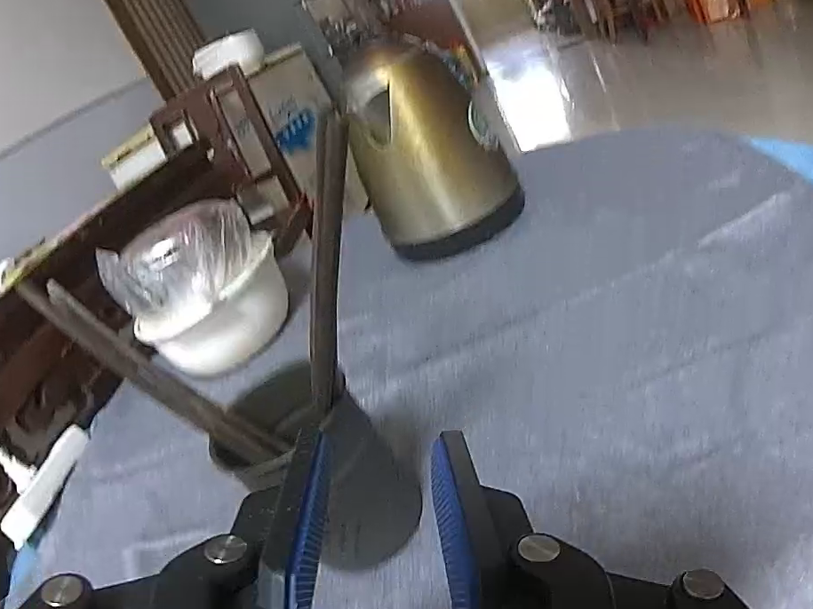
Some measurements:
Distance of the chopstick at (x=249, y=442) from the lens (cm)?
27 cm.

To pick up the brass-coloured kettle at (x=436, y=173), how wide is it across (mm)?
135 mm.

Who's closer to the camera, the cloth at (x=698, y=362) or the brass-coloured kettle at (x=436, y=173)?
The cloth.

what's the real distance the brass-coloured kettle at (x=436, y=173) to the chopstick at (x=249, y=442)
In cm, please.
32 cm.

